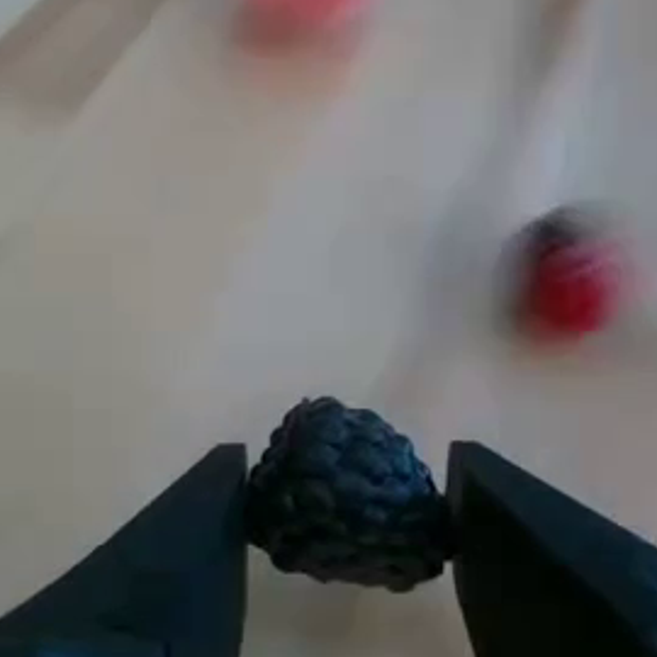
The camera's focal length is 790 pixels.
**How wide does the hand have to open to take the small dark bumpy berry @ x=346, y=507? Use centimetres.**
Roughly 2.5 centimetres.

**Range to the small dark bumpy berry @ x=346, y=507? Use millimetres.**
Roughly 96 millimetres.

